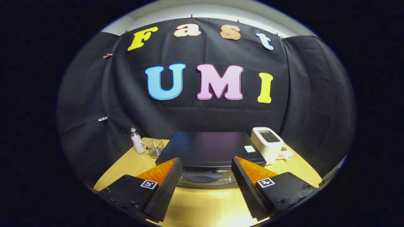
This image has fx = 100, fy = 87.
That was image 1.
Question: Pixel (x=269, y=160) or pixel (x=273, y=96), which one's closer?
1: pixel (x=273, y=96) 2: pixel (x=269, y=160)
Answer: 2

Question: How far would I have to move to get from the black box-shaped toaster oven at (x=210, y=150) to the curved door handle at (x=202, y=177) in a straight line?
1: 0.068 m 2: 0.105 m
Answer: 2

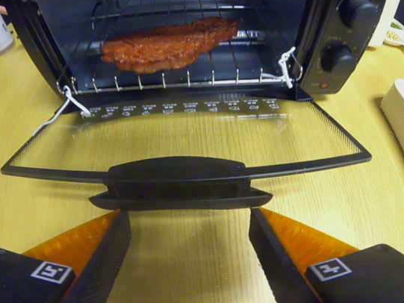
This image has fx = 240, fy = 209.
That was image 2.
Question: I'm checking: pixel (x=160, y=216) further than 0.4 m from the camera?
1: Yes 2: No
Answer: 2

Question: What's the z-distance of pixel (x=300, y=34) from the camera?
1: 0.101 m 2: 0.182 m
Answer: 2

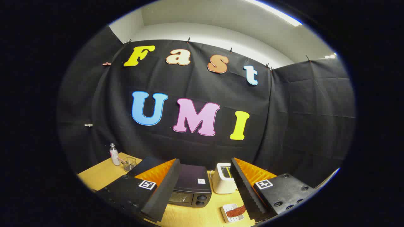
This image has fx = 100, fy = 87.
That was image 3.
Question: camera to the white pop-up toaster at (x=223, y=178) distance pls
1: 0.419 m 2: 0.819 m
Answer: 1

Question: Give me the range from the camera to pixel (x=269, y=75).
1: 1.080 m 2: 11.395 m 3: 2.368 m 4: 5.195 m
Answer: 1

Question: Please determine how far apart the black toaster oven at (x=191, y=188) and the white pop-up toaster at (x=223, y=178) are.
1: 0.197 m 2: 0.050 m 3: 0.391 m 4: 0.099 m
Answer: 1

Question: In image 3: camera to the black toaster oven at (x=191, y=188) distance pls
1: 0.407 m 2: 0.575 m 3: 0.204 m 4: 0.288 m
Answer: 4

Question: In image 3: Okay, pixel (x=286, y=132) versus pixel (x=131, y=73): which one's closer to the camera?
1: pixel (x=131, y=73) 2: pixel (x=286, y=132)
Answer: 1

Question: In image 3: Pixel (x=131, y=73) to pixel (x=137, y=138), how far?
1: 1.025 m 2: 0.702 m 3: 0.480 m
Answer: 2

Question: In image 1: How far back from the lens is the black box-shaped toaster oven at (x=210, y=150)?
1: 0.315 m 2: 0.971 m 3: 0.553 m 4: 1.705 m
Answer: 1

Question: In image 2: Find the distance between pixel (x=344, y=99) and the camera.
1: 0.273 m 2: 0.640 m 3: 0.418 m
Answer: 1

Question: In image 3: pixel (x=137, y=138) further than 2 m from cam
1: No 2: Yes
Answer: 1

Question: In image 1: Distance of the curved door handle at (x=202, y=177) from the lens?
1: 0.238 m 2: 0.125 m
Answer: 1

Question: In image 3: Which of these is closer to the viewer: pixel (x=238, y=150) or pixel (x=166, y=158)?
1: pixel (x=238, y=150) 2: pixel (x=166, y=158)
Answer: 2

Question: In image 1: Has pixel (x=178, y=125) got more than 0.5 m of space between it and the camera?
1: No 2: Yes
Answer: 2

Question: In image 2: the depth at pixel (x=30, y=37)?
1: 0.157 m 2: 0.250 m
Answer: 1

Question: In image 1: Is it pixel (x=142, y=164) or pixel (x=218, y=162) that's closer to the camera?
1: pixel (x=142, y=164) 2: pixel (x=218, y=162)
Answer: 2

